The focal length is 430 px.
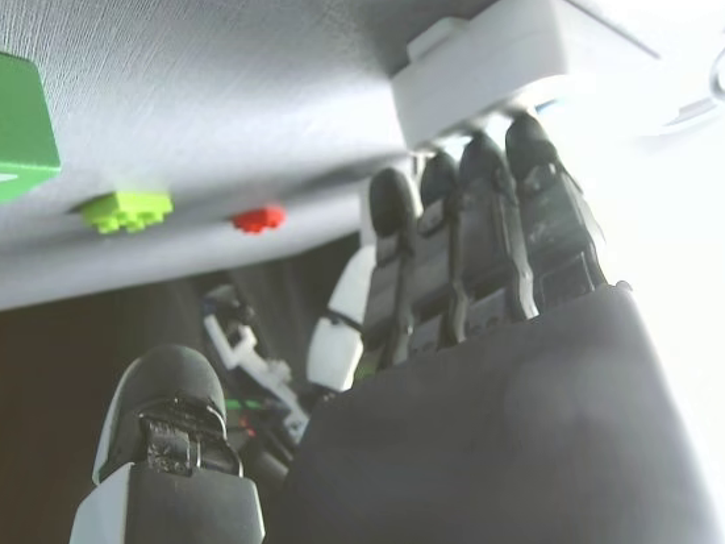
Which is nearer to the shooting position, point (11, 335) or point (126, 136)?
point (126, 136)

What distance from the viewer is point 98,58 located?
0.408 feet

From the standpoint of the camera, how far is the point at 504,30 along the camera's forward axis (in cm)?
13.7

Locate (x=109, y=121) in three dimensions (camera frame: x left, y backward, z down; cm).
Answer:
(8.8, -16.4, -5.2)

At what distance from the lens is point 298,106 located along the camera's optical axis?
187 millimetres

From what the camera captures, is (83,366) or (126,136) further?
(83,366)

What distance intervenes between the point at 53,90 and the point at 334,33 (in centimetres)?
8.3

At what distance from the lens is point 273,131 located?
8.25 inches

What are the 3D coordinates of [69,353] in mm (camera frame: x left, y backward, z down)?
(395, -632, 111)

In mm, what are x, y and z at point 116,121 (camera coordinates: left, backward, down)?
(86, -164, -53)

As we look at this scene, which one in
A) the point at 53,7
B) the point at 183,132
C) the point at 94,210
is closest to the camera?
the point at 53,7

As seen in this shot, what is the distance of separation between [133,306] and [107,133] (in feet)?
1.94

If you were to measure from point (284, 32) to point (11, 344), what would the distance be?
64.6 cm

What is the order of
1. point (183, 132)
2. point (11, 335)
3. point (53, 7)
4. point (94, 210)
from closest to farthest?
point (53, 7) → point (183, 132) → point (94, 210) → point (11, 335)

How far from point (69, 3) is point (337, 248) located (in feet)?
2.35

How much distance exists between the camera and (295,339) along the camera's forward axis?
0.86 meters

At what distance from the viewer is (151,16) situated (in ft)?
0.37

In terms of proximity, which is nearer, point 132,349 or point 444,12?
point 444,12

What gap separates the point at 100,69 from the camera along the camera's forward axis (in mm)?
130

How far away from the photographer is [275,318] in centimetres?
84.7

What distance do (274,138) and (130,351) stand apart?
1.898 ft

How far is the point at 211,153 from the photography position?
22.0cm

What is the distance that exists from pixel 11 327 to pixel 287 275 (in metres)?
0.41
